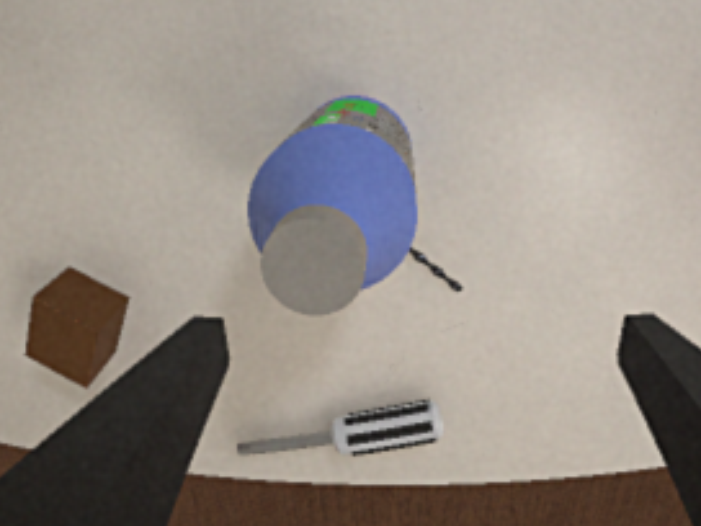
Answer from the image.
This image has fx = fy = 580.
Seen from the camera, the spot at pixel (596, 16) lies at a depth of 26.5 centimetres.
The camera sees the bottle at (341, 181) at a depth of 18.1 centimetres.
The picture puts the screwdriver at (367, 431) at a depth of 34.9 centimetres.
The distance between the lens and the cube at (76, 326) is 31.1 centimetres.
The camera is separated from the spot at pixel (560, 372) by 34.9 centimetres.
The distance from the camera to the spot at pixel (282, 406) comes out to 37.5 centimetres.
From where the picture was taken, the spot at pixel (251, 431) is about 38.7 centimetres away.
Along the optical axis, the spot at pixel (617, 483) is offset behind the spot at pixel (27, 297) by 102.5 centimetres.
